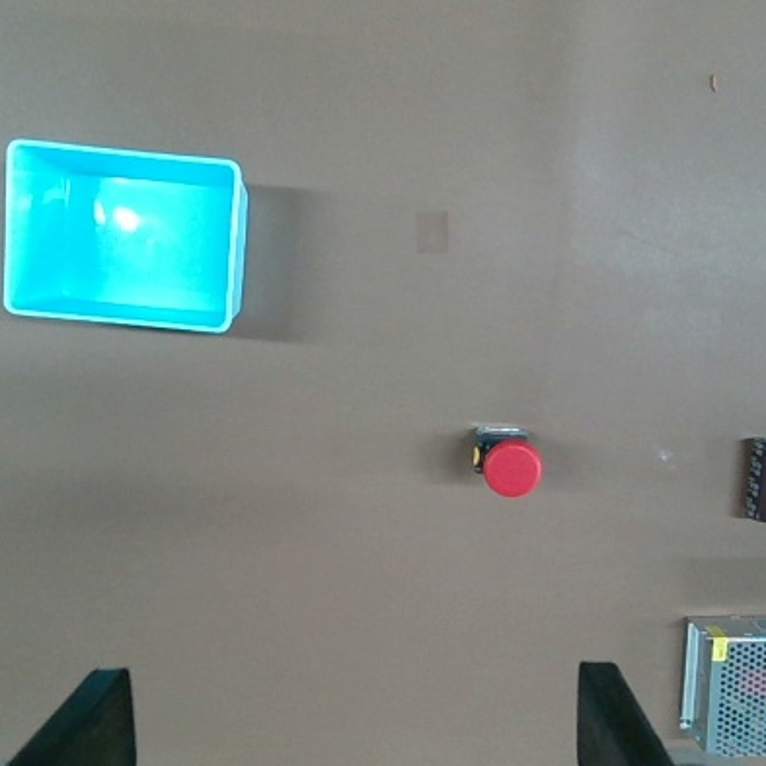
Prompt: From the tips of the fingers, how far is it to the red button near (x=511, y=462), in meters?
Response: The gap is 0.348 m.

